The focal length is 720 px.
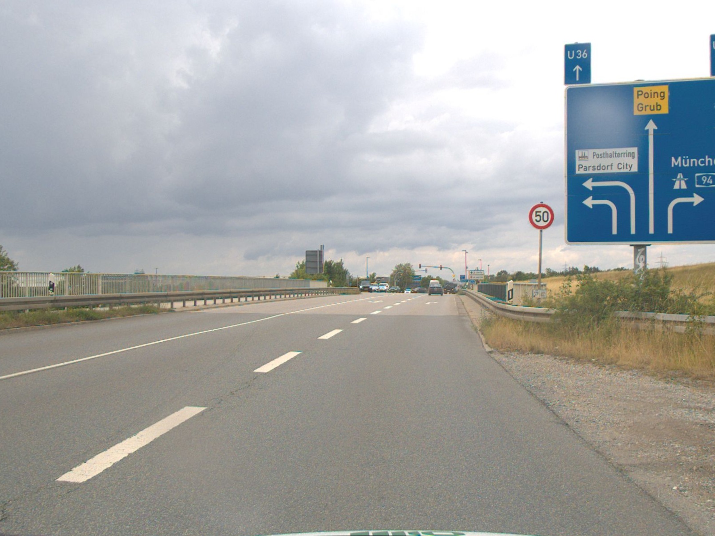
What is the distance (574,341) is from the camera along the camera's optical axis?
44.7 feet

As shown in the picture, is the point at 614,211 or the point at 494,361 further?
the point at 614,211

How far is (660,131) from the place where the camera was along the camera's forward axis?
52.4 ft

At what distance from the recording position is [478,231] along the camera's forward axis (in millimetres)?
16933

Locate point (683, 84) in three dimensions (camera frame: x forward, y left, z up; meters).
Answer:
(15.88, -7.22, 3.89)

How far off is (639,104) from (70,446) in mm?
13448

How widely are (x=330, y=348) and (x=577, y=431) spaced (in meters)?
8.16

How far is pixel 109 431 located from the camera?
22.4ft

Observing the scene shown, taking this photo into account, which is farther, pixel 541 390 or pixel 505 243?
pixel 505 243

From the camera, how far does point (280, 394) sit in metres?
9.01

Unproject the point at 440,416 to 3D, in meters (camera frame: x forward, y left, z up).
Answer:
(7.66, -0.89, -1.50)

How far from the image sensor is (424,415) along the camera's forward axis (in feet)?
25.4

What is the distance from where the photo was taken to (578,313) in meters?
13.8

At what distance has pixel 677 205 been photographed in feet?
52.0

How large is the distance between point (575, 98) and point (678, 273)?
5168 mm

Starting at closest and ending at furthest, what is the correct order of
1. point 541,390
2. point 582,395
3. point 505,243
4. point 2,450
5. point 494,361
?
point 2,450
point 582,395
point 541,390
point 494,361
point 505,243

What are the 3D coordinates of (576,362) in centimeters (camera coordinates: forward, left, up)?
(1189, -362, -150)

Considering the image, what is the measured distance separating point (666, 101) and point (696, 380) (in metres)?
8.43

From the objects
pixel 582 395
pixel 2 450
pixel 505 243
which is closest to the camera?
pixel 2 450

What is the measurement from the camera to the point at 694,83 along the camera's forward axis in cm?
1581

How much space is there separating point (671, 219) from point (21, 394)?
13.4 meters

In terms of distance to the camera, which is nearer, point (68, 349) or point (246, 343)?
point (68, 349)

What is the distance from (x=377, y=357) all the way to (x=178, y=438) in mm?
6855
